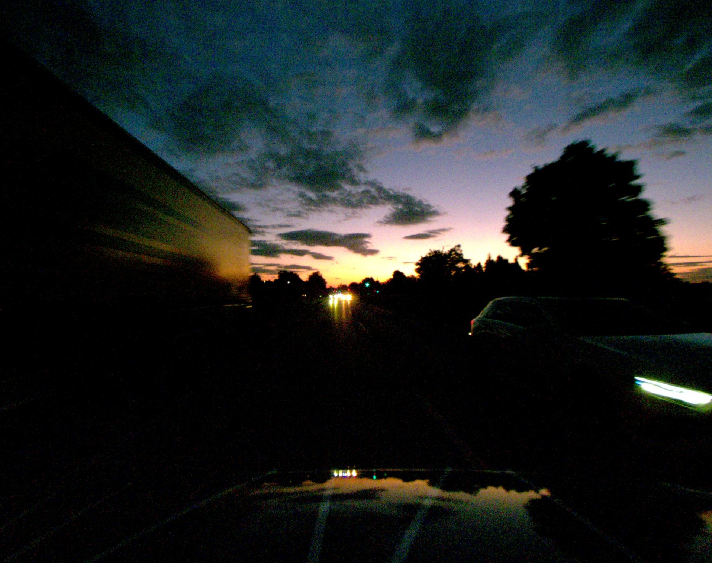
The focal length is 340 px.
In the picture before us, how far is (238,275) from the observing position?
10.7m

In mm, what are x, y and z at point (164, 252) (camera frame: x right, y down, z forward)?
(-3484, -533, 5975)

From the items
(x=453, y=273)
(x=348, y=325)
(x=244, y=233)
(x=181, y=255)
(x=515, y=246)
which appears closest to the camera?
(x=181, y=255)

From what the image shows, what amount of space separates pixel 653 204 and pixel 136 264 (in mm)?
34101

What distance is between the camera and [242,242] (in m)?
11.3

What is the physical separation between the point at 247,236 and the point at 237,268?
168 cm

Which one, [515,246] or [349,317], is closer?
[349,317]

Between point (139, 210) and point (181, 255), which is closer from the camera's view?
point (139, 210)

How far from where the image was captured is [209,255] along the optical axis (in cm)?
820

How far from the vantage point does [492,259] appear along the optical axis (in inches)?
2551

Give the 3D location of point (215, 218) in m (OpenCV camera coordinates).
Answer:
(-3.65, -1.63, 8.65)

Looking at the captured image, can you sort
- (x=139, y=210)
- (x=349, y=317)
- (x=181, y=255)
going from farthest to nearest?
(x=349, y=317) > (x=181, y=255) > (x=139, y=210)

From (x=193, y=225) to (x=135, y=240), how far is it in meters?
2.30

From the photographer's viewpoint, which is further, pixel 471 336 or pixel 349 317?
pixel 349 317

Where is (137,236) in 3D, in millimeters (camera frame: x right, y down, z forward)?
(-3425, -700, 5147)

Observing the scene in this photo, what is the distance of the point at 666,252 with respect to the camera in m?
25.1

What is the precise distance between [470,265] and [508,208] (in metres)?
30.6

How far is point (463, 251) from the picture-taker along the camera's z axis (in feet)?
213

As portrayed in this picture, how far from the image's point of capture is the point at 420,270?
253 feet

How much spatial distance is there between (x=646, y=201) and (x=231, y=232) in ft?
99.2

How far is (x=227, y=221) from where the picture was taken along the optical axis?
9.59m

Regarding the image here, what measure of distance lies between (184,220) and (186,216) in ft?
0.37

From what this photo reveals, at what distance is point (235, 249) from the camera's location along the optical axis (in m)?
10.5
